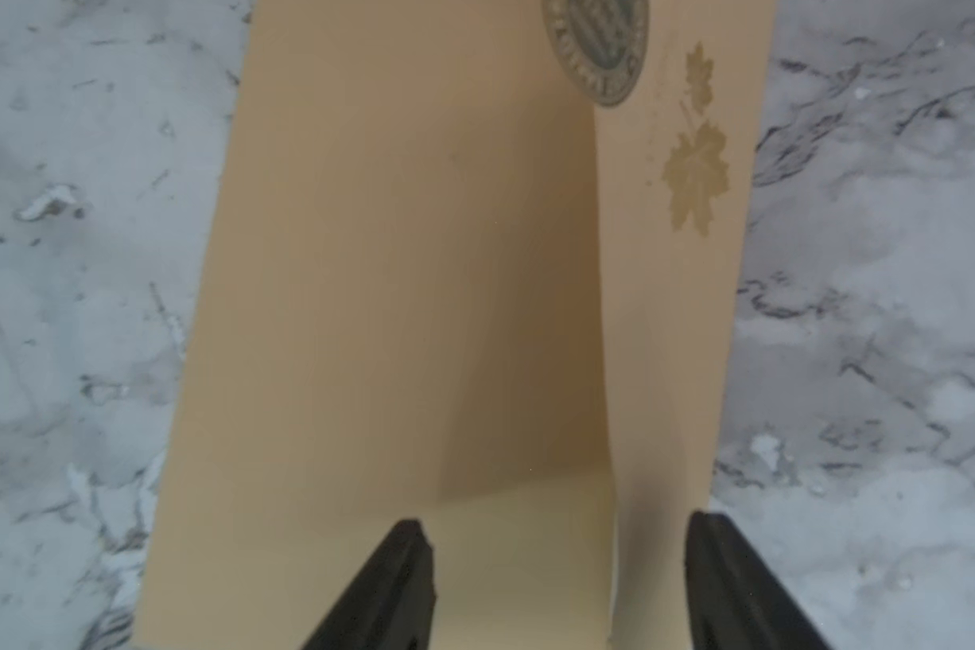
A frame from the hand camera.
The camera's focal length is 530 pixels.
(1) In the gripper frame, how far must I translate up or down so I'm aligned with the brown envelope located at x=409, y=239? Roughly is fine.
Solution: Up by 5 cm.
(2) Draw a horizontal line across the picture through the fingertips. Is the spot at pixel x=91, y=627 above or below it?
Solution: Below.
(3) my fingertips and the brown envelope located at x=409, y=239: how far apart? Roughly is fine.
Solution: About 6 cm.
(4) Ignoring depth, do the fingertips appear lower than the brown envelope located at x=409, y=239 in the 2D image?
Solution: Yes.
